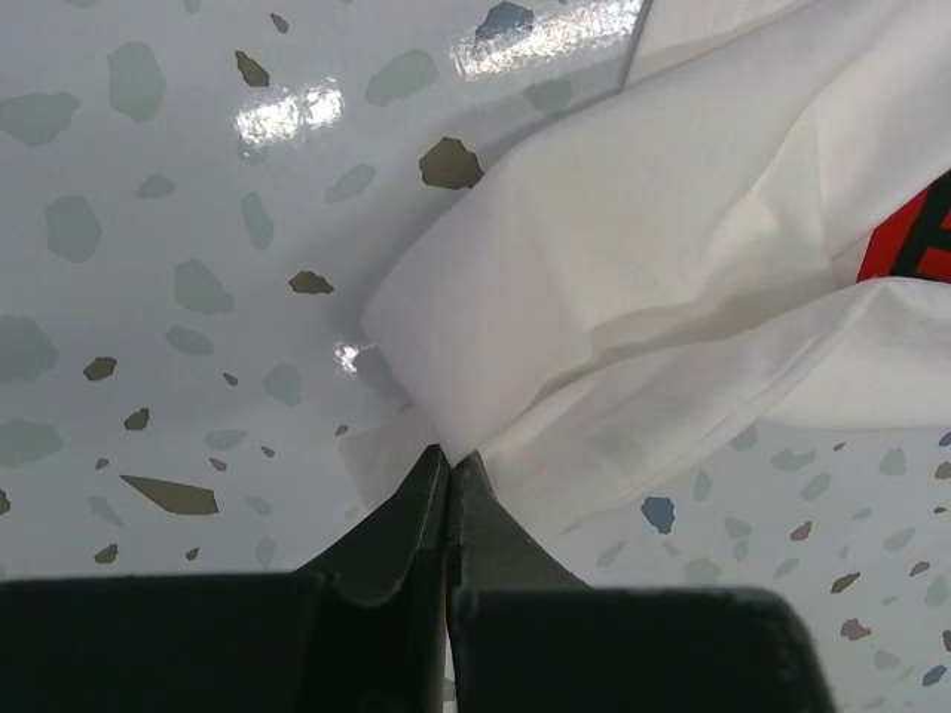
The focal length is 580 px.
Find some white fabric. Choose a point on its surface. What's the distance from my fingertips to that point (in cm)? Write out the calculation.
Where the fingertips would meet: at (453, 456), depth ≈ 14.8 cm
White fabric: at (596, 320), depth ≈ 19.4 cm
Ahead = object depth - fingertip depth = 19.4 - 14.8 = 4.6 cm
Right of the fingertips ≈ 4.5 cm
Down from the fingertips ≈ -3.8 cm
Total distance = √(ahead² + right² + down²) = √(4.6² + 4.5² + (-3.8)²) = 7.5 cm
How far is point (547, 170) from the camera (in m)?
0.17
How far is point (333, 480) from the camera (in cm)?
20.8
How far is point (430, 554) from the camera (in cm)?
8.2
